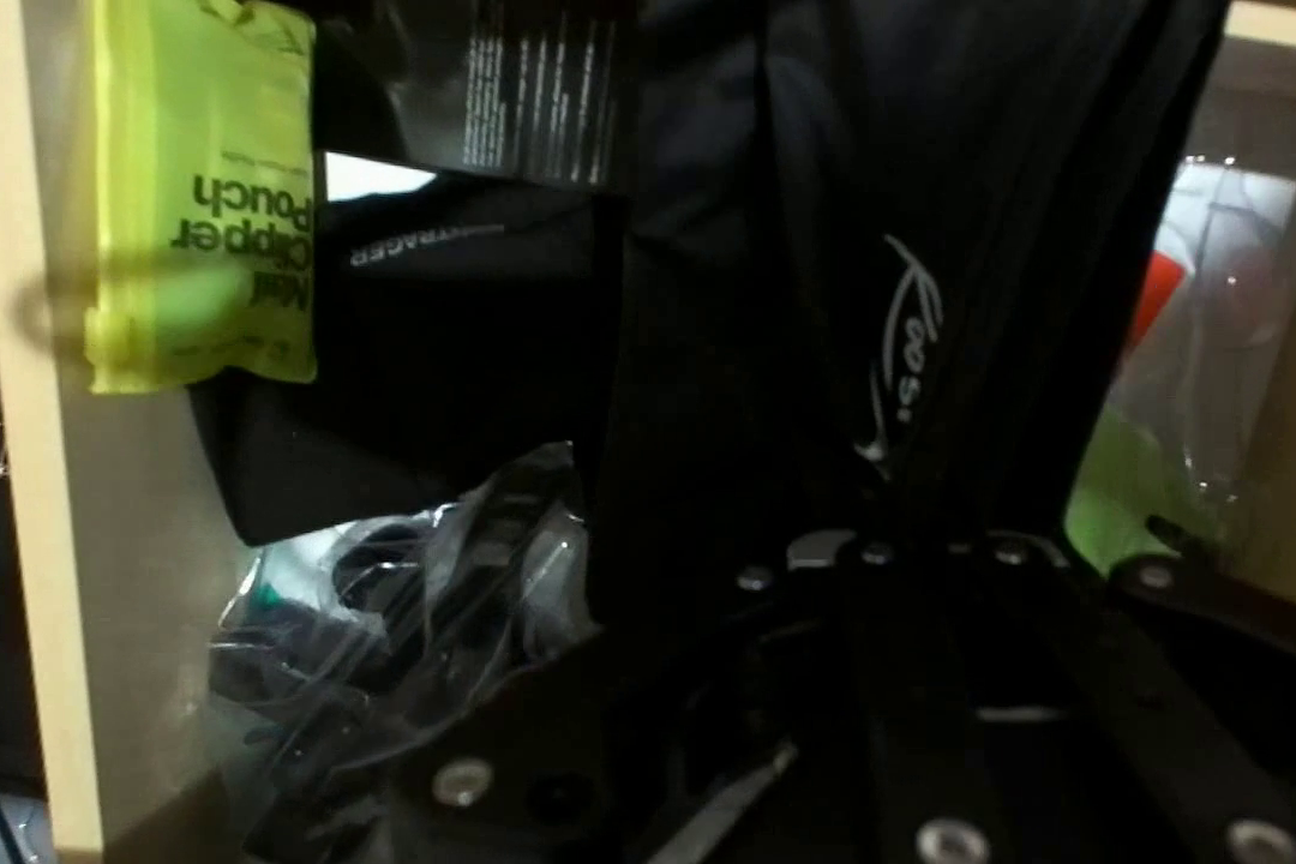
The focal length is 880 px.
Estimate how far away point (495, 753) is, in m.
0.088
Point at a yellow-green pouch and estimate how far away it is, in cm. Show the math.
Location: (205, 217)
Edges: (94, 197), (316, 197)
Apparent span = 316 - 94 = 222 px
True span ≈ 5.0 cm
Distance = focal length · true span / apparent span = 880 · 5.0 / 222 = 19.8 cm
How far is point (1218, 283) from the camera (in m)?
0.256
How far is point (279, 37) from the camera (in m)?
0.216
